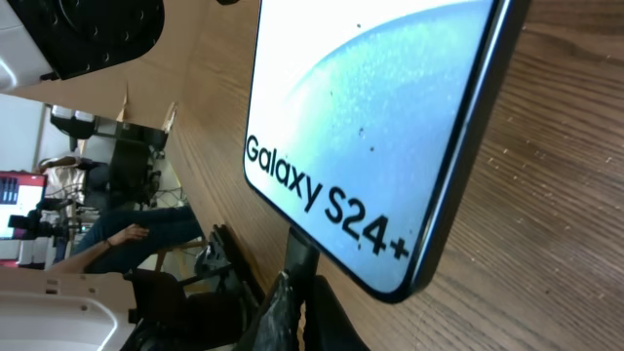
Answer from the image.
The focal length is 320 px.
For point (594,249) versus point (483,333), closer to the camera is point (594,249).
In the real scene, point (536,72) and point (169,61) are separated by 71 cm, point to point.
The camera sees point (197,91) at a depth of 68 cm.
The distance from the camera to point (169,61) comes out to 71 cm.
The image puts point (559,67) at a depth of 21 cm.
